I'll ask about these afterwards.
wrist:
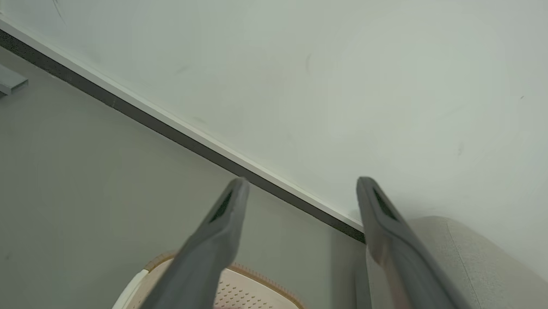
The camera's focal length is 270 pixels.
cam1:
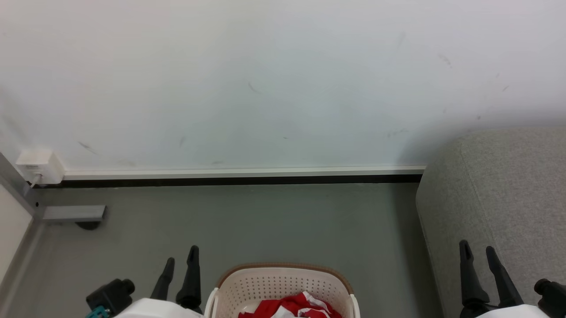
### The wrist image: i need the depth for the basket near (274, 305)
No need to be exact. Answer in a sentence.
The camera is 457 mm from the basket near (274, 305).

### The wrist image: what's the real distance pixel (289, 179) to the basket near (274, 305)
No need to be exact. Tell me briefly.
About 361 mm apart.

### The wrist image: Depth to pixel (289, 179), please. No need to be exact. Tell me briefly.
Around 759 mm.

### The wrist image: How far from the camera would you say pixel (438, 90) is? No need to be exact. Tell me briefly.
Close to 539 mm.

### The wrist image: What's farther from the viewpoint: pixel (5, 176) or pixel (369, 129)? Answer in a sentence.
Pixel (369, 129) is farther.

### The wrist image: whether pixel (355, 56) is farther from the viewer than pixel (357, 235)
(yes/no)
no

